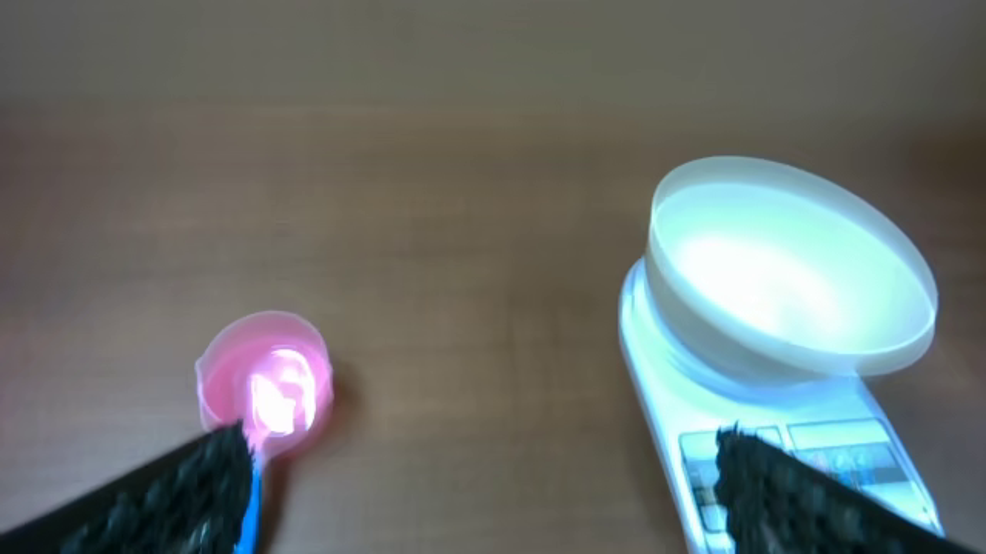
Is the part of the round glossy white bowl seen at (794, 293) lost if only the left half of the frame is kept? Answer: yes
To centre the small round pink plastic scoop seen at (265, 383) in the photo, should the small round pink plastic scoop seen at (265, 383) be slid right or left, as seen from the camera? Answer: right
If the hand sits mid-frame, which side of it, right or left, has less room to spare because of the small white rectangular digital scale seen at (701, 460)? Answer: right
